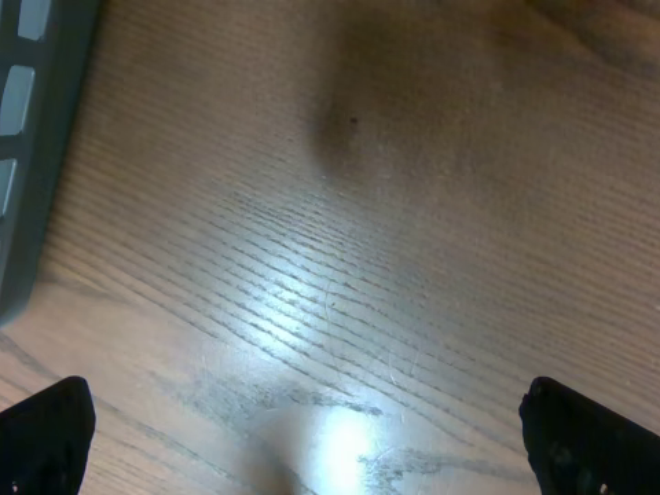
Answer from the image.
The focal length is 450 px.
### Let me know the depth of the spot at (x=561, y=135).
Maybe 19.0 cm.

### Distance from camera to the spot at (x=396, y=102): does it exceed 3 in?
yes

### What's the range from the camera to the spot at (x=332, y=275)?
Maybe 21.4 cm.

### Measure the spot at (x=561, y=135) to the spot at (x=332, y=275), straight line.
Around 11.5 cm, point to point.

